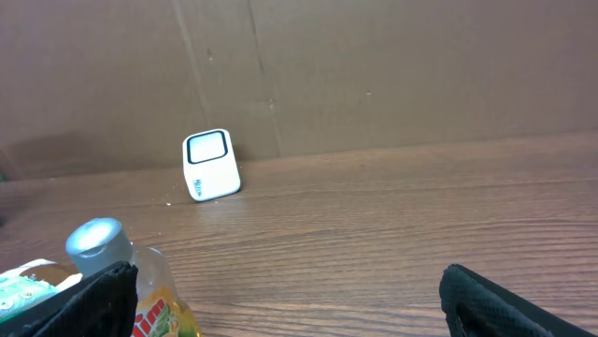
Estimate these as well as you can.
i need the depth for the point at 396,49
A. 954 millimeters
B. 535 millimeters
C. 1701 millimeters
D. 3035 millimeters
B
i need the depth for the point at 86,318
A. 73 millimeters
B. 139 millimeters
A
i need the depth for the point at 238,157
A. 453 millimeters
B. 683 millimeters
B
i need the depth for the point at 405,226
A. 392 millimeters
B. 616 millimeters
A
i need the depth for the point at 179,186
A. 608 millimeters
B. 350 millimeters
A
